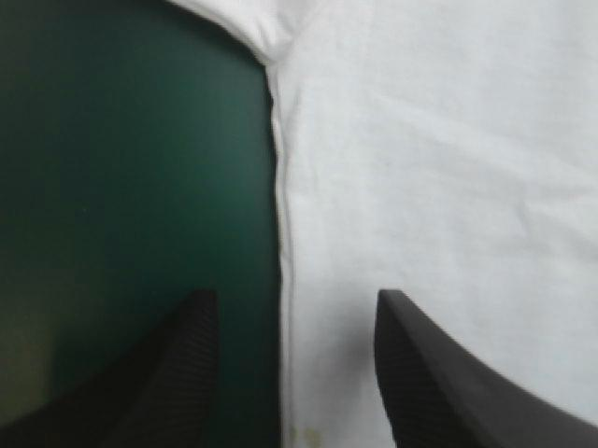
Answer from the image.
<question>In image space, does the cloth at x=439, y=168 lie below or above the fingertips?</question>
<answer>In the photo, the cloth at x=439, y=168 is above the fingertips.</answer>
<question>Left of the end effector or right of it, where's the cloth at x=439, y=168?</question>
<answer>Right, that's it.</answer>
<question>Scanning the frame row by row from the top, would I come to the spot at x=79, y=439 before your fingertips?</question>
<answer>No.</answer>
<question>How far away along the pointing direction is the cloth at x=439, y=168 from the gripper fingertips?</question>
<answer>That'd be 2.6 cm.</answer>
